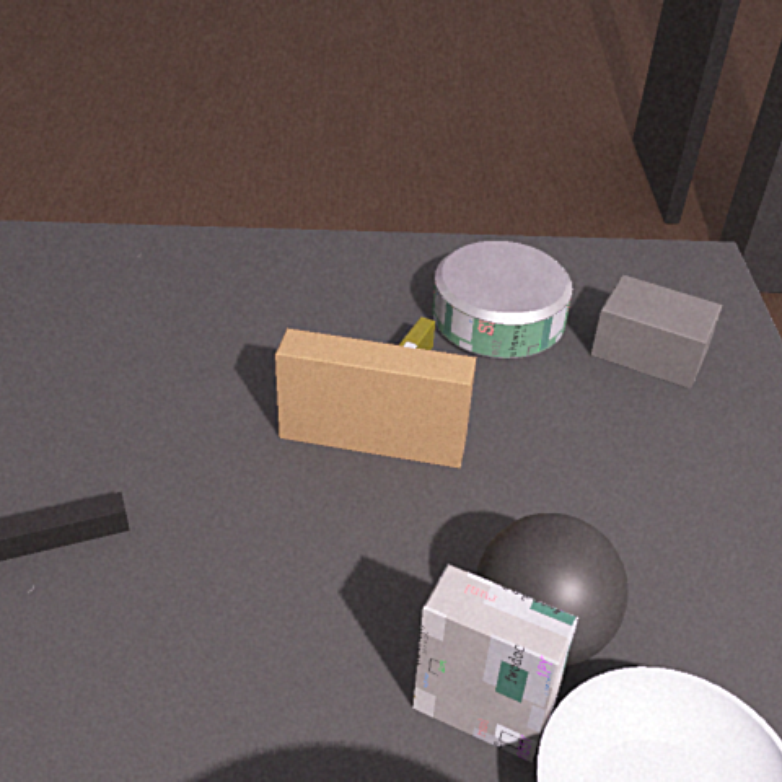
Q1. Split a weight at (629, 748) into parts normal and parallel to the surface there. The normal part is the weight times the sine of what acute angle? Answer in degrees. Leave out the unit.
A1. 88

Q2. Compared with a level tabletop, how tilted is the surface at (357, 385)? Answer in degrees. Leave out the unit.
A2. 90

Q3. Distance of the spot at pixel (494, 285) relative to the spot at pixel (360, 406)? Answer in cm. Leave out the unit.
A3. 14

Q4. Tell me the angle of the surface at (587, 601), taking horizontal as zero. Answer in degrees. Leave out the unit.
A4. 49

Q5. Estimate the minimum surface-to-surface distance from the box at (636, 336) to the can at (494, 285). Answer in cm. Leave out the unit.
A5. 2

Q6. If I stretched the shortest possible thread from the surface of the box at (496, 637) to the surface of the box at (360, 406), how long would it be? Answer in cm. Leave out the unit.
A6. 12

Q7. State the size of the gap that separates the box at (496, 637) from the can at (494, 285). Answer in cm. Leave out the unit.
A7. 22

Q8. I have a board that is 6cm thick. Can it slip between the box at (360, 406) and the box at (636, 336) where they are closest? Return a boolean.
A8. true

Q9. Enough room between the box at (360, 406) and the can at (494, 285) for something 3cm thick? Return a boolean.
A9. true

